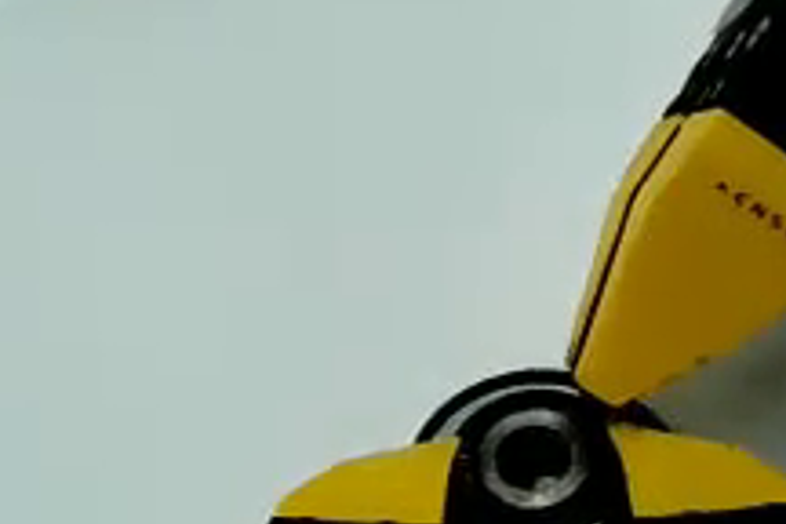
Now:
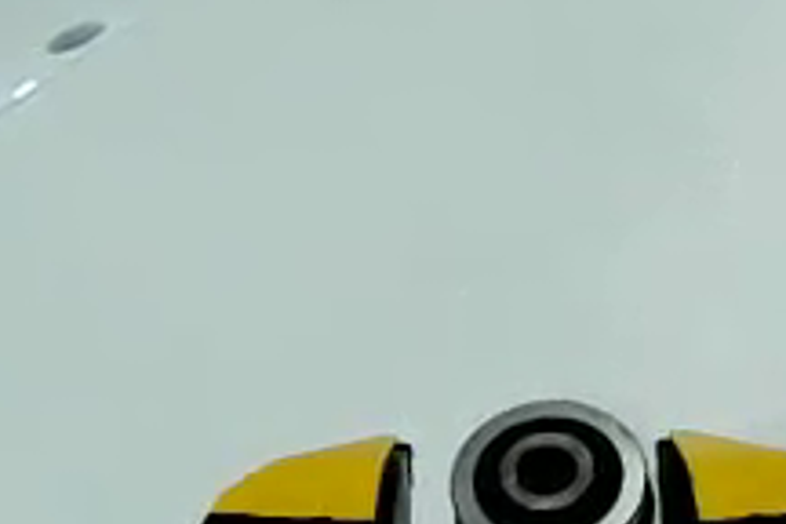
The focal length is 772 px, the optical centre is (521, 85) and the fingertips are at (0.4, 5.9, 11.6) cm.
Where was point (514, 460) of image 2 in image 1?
[494, 446]
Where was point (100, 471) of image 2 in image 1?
[30, 497]
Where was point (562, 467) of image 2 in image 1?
[541, 455]
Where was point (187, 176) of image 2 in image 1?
[82, 147]
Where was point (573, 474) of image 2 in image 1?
[555, 463]
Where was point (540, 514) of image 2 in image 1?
[524, 508]
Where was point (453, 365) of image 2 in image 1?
[396, 341]
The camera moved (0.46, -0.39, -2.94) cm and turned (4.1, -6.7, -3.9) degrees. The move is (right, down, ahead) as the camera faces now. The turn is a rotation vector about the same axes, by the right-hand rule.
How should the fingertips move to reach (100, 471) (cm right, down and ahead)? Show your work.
Match in image 1: (30, 497)
Lens distortion: too large to triangulate
Depth by eye ~ 17.0 cm
Right of the camera ~ -11.6 cm
Down from the camera ~ 10.6 cm
From the fingertips = (right, down, depth) - fingertips = (-11.6, 10.6, 17.0) - (0.4, 5.9, 11.6) = (-12.0, 4.7, 5.4) cm
Would closing now pinch that exact spot? no
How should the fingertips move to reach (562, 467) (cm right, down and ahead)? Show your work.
Match in image 1: (541, 455)
Lens distortion: noticeable, but triangulation still works here
With the camera's turn undone = (541, 455) rotated by (-4.1, 6.7, 3.9) degrees = (606, 533)
Shift in y = 533 - 467 = 66 px
Pixels from centre = 533 - 85 = 448 px
Depth = (focal length * move down - pixels from centre * move ahead) / shift = (772 * (-0.39) - 448 * (-2.94)) / 66 = (-301.08 - (-1317.12)) / 66 = 1016.04 / 66 = 15.4 cm
Right of the camera ~ 0.9 cm
Down from the camera ~ 8.3 cm
From the fingertips = (right, down, depth) - fingertips = (0.9, 8.3, 15.4) - (0.4, 5.9, 11.6) = (0.5, 2.4, 3.8) cm
Would closing now pinch that exact spot? no
